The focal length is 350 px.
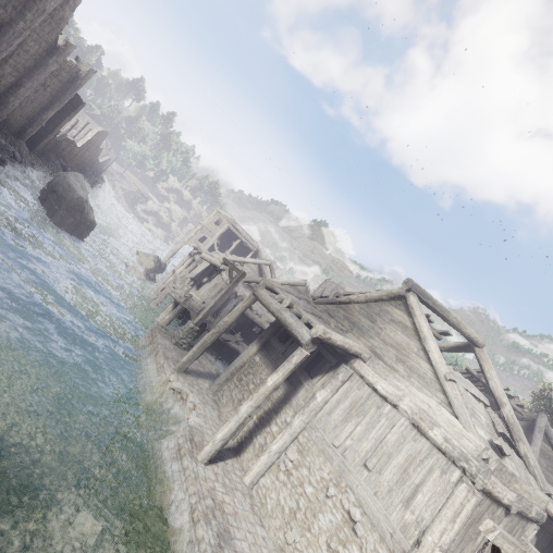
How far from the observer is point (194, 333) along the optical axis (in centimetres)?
1728

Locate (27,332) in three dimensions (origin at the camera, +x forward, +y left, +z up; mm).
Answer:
(12017, 8372, -1866)

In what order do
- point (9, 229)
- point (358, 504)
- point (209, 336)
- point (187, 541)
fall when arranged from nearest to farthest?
point (187, 541), point (358, 504), point (209, 336), point (9, 229)

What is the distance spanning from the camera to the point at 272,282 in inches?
582

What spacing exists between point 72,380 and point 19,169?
2430cm

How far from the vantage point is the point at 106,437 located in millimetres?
10518

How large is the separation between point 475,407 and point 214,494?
7.62m

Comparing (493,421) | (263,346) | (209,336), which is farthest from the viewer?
(263,346)

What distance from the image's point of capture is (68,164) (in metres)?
46.8

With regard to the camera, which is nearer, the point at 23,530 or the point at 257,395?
the point at 23,530

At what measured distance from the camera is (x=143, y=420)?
12.6 m

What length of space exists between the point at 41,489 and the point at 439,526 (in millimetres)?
8653

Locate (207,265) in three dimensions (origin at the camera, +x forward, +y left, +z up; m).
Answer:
(34.36, 6.76, 1.18)

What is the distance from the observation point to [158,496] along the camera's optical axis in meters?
9.91

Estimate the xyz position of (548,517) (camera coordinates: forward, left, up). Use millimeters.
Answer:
(10695, -8264, -7309)

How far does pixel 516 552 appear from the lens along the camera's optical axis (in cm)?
505

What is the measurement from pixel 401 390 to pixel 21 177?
100 ft

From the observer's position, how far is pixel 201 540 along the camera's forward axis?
8.17 metres

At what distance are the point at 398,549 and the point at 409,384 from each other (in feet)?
12.8

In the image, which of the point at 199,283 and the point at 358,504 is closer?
the point at 358,504

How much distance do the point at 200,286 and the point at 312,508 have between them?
2217 cm

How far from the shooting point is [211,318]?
23463 millimetres
